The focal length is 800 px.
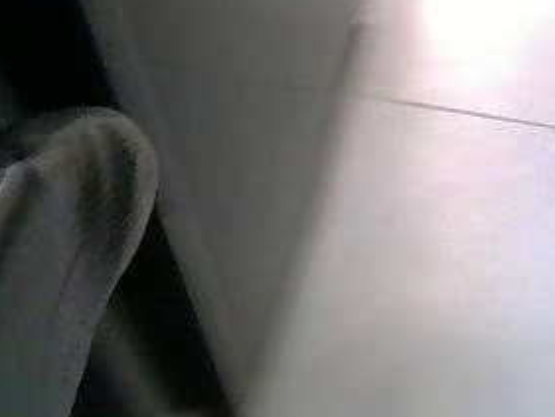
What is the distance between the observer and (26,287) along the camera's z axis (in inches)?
2.93

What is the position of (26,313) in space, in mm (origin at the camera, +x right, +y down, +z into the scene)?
(-22, 9, 75)

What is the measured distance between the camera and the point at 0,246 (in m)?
0.071

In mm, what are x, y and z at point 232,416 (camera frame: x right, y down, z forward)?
(-39, 188, 764)

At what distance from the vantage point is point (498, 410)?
85.0 cm

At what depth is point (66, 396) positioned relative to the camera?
0.086 m

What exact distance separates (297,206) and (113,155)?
792mm

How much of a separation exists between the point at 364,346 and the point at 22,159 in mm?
858

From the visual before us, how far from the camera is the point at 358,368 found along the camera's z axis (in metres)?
0.902

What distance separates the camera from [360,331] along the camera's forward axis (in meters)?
0.926

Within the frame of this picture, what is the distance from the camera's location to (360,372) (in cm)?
89.9

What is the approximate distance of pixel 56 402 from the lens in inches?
3.29

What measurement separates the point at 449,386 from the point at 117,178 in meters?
0.826

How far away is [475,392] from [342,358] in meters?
0.149

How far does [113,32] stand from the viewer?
0.374 meters

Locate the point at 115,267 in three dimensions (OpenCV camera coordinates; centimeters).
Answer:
(-1.9, 0.7, 10.0)
